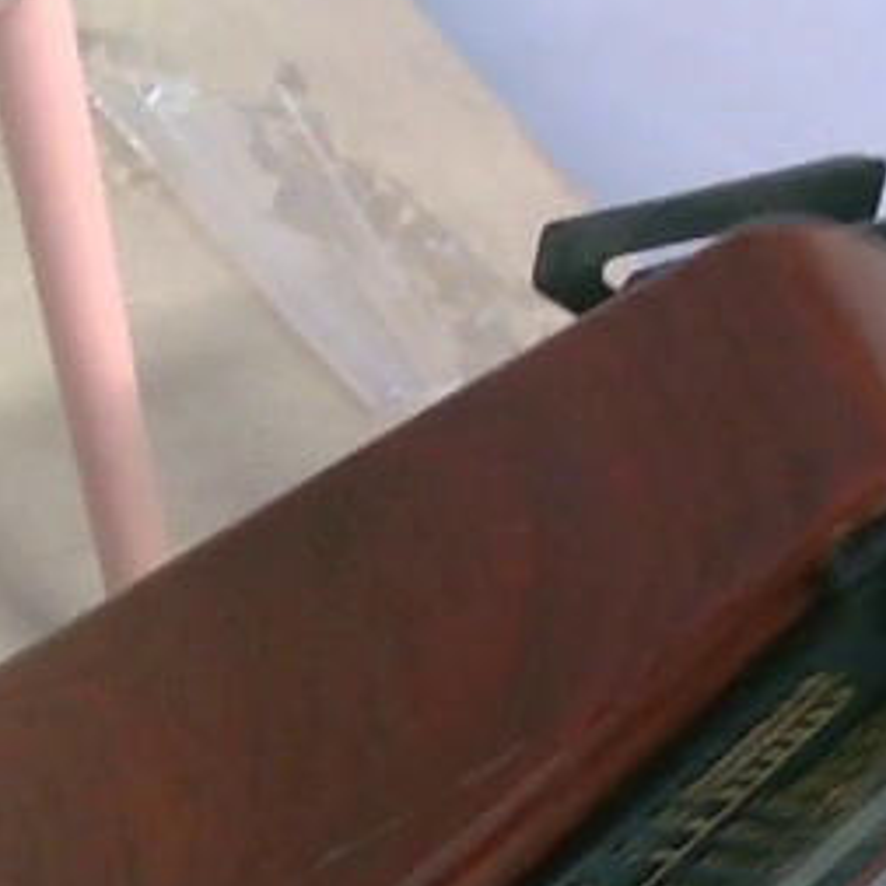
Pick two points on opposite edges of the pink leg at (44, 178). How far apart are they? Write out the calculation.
Real span ≈ 1.2 cm
Edge pixels: (16, 185), (98, 166)
Span in pixels = √((98 - 16)² + (185 - 166)²) = 84 px
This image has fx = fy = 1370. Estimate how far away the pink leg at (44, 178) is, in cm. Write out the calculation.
Distance from the camera = focal length · real span / span in pixels = 1370 · 1.2 / 84 = 19.6 cm
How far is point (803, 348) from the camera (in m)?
0.090
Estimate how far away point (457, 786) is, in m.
0.096
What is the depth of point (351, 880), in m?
0.100
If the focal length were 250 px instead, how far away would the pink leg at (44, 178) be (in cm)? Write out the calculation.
Distance from the camera = focal length · real span / span in pixels = 250 · 1.2 / 84 = 3.6 cm
